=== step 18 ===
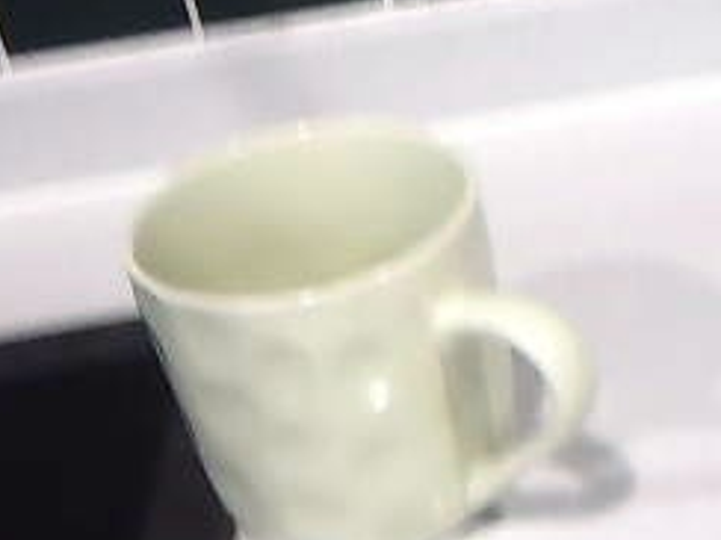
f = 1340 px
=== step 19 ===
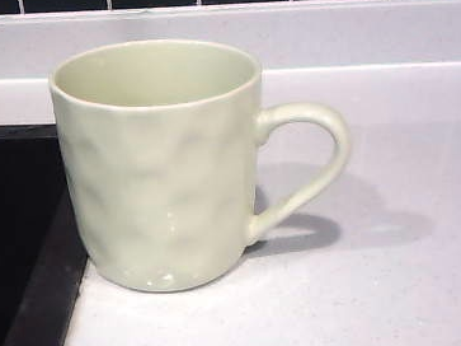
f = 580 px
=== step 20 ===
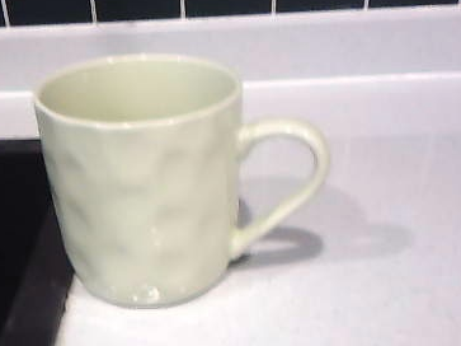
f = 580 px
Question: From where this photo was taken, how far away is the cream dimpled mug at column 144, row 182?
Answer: 22.6 centimeters

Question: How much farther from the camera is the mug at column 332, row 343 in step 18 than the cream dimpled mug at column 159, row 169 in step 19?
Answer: 8.0 centimeters

